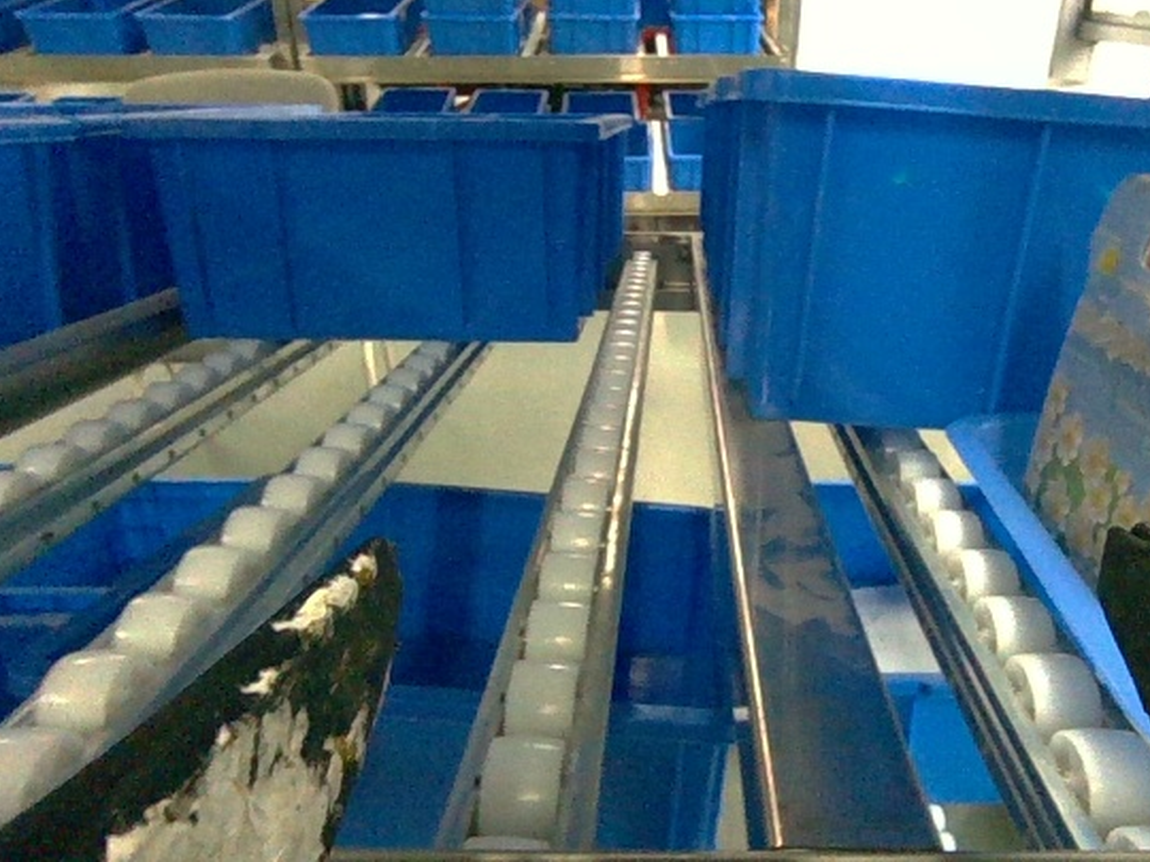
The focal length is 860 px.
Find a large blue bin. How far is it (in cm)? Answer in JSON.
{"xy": [901, 224], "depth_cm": 40.1}
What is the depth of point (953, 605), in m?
0.34
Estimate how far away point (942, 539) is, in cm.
38.0
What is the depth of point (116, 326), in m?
0.61
